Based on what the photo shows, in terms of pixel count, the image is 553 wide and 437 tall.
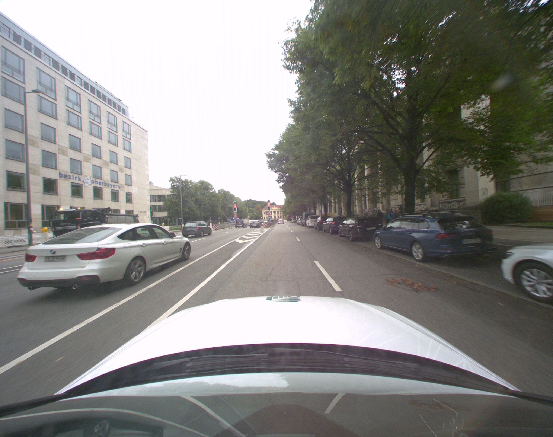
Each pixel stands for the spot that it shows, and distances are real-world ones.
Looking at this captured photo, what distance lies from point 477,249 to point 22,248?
9.75 metres

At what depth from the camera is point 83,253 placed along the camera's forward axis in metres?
3.78

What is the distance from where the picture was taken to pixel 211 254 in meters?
9.32

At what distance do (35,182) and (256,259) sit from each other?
29762 mm

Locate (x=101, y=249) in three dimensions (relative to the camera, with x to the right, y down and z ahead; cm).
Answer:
(-361, 65, 418)

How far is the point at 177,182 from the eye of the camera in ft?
217

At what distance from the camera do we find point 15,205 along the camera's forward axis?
2055 cm

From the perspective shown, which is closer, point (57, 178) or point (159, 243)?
point (159, 243)

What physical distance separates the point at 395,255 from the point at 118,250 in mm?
8624

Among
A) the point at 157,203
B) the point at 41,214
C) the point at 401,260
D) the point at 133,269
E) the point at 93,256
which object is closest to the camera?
the point at 93,256

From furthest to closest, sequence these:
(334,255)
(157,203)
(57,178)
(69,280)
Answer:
(157,203)
(57,178)
(334,255)
(69,280)

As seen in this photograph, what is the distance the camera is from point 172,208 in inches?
2411

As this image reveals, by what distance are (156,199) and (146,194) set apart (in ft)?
133

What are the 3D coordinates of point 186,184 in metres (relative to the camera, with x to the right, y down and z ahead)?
(-29.93, -10.47, 66.16)

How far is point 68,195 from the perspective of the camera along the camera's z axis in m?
25.6

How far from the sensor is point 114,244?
4563 mm

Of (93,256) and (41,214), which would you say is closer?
(93,256)

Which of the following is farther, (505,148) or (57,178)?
(57,178)

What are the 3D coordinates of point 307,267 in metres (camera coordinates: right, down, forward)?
(0.82, 1.53, 6.35)

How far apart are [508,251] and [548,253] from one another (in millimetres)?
611

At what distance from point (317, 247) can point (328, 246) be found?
0.68 m

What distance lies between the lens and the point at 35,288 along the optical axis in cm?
324

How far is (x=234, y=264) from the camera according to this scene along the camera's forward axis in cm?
704
